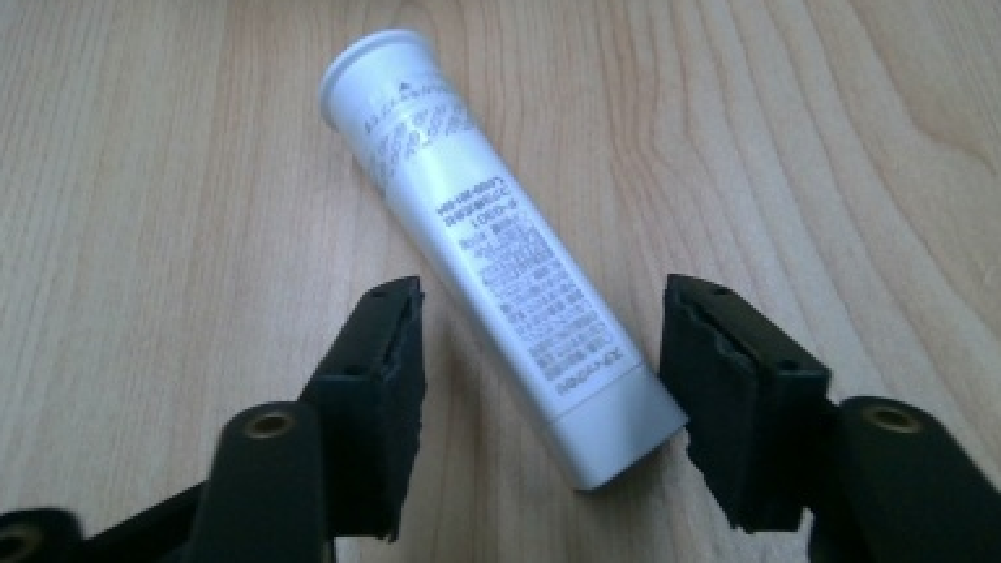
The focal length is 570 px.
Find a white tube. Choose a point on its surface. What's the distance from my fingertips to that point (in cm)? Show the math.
Where the fingertips would meet: pixel (539, 311), depth ≈ 11.2 cm
White tube: pixel (491, 251), depth ≈ 9.5 cm
Ahead = object depth − fingertip depth = 9.5 − 11.2 = -1.7 cm
Right of the fingertips ≈ -0.9 cm
Down from the fingertips ≈ -1.1 cm
Total distance = √(ahead² + right² + down²) = √((-1.7)² + (-0.9)² + (-1.1)²) = 2.2 cm
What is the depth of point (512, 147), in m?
0.128
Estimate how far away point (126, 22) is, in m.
0.141
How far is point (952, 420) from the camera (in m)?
0.106
